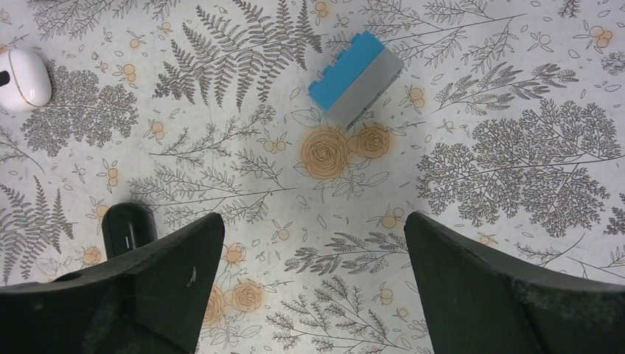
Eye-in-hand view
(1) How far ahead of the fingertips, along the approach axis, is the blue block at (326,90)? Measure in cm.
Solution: ~12.1 cm
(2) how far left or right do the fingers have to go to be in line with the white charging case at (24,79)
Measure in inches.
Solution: left 10.0 in
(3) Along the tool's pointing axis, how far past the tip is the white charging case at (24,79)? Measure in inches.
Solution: ~6.4 in
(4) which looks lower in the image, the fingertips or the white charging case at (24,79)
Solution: the fingertips
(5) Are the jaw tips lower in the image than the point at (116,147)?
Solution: yes
